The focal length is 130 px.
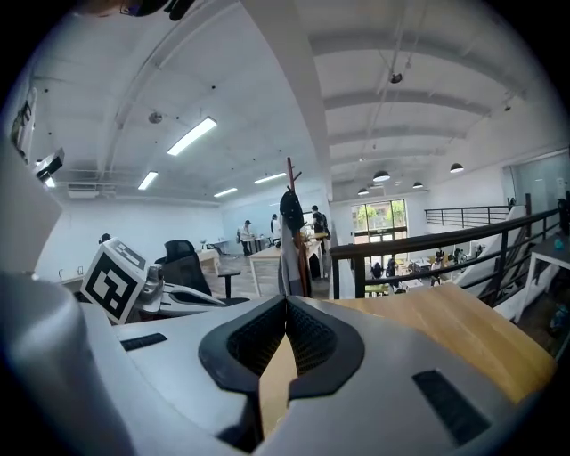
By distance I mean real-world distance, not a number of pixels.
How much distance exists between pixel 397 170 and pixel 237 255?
821.4 centimetres

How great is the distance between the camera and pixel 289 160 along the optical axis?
1008 mm

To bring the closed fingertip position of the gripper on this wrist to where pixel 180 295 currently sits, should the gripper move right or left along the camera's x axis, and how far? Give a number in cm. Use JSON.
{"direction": "left", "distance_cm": 16.2}

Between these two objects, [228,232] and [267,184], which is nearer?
[267,184]

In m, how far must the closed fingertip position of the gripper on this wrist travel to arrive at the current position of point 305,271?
1.000

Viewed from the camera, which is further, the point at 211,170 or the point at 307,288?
the point at 211,170

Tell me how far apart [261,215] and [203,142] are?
3240 millimetres

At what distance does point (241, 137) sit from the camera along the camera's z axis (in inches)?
116.53

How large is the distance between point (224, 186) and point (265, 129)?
3.545 meters

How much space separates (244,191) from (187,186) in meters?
2.401

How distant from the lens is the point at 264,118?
246.4 cm

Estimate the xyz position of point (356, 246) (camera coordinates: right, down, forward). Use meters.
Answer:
(0.410, 0.100, 0.714)

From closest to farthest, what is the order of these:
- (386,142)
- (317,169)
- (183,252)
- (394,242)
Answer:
1. (394,242)
2. (183,252)
3. (386,142)
4. (317,169)

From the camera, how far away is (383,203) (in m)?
5.522

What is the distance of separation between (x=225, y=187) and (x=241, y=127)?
3.421m

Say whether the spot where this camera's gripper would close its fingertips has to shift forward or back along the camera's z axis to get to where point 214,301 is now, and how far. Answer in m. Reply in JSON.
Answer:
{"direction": "forward", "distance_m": 0.080}

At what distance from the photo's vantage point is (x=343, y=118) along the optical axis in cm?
260.8

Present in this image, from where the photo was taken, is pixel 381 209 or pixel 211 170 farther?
pixel 381 209

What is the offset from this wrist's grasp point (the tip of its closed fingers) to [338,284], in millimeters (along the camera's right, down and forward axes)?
(338, 292, 656)

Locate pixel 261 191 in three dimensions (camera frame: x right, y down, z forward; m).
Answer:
(-0.965, -1.522, 5.208)

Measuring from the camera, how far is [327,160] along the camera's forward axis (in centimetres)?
200.4

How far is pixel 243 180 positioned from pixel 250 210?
1361 mm

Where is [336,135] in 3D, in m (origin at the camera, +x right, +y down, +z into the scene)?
(1.510, -2.775, 3.374)

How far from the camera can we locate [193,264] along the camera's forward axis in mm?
1111

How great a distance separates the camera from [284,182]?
16.297 feet

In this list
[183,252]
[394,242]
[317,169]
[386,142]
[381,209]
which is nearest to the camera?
[394,242]

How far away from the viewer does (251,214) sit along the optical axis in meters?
5.390
